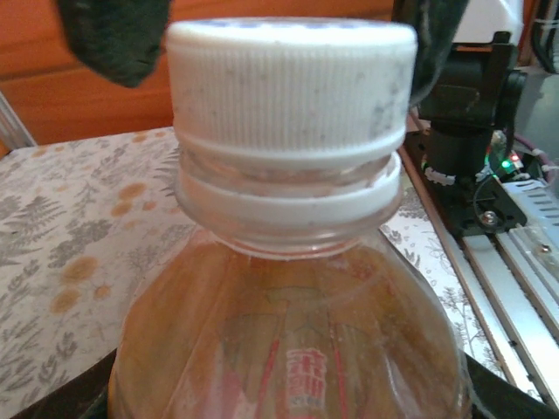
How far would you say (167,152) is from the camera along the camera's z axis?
0.564 meters

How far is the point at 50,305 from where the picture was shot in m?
0.342

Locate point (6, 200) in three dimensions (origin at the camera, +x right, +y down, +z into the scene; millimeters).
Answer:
(-425, -13, 524)

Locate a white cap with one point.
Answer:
(291,83)

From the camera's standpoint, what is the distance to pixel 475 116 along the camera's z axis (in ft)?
1.003

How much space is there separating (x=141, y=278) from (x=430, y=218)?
0.308m

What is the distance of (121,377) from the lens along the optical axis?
6.0 cm

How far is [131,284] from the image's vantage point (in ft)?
1.144

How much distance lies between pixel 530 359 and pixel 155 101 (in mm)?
672

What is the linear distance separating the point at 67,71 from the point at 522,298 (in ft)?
2.516

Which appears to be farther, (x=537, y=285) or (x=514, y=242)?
(x=514, y=242)

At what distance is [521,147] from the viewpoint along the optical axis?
0.407 m

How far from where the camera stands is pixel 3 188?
21.94 inches

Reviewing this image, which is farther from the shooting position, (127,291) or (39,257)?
(39,257)

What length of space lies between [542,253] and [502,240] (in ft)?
0.103

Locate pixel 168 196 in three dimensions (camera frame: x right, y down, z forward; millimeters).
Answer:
(-152, -16, 462)

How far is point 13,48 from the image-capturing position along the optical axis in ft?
1.999

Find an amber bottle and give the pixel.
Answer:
(288, 340)

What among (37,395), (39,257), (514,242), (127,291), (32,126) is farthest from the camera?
(32,126)
